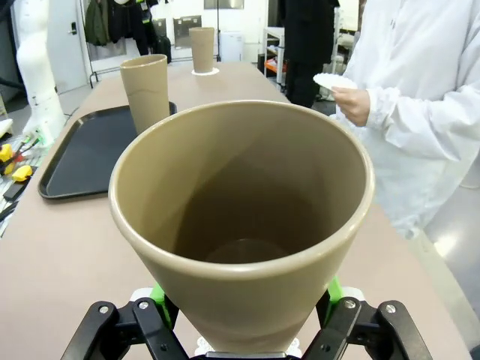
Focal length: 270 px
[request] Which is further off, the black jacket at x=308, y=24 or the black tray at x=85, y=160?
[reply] The black jacket
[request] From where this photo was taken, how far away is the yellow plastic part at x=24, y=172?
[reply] 24.6 inches
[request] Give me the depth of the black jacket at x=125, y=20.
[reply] 115.9 inches
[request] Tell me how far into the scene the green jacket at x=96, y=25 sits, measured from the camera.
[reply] 111.1 inches
